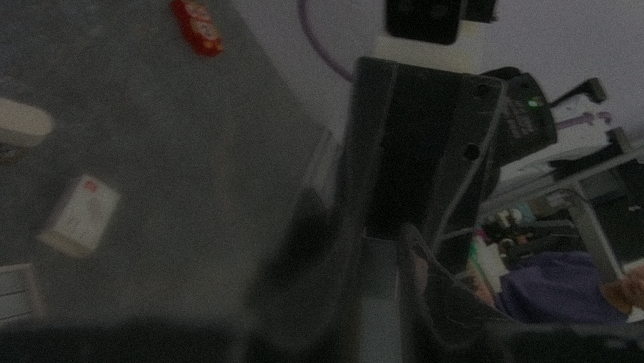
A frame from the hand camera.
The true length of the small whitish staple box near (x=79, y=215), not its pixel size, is 5.7 cm.
